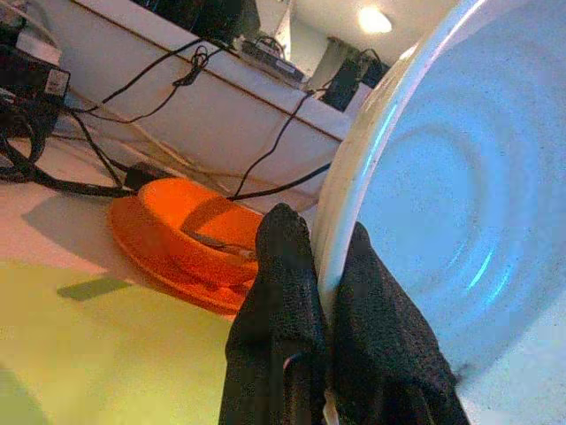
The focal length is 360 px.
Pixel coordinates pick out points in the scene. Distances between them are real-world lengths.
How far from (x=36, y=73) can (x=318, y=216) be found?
0.530m

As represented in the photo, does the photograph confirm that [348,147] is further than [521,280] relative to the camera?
No

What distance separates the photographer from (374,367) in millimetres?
57

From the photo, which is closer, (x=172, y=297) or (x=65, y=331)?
(x=65, y=331)

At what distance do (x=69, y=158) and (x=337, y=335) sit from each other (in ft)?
1.733

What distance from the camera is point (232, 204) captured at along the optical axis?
1.531ft

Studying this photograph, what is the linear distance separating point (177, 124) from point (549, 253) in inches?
19.50

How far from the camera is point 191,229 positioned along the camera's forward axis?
16.66 inches

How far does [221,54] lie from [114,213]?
27.0 cm

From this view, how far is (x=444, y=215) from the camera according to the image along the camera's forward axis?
145 mm

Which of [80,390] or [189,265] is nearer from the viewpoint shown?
[80,390]

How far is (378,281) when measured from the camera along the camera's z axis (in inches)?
2.62

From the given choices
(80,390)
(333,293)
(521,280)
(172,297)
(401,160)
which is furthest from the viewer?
(172,297)

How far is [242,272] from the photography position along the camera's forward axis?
1.101 ft

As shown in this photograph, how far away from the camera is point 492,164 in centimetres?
14.3

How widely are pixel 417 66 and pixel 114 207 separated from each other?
396 millimetres

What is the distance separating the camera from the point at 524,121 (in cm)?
13.3

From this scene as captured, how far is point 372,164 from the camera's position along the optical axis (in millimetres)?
60

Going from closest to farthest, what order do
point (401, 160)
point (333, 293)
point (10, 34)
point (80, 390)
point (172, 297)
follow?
1. point (333, 293)
2. point (401, 160)
3. point (80, 390)
4. point (172, 297)
5. point (10, 34)

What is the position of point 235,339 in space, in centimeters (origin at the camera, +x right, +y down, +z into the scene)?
(-0.9, 2.2, 6.6)

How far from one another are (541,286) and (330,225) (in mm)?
143

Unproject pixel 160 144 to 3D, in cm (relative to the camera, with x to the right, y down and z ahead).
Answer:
(-18.8, -11.1, 53.8)

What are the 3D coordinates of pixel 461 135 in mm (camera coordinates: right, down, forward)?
(65, -31, 131)
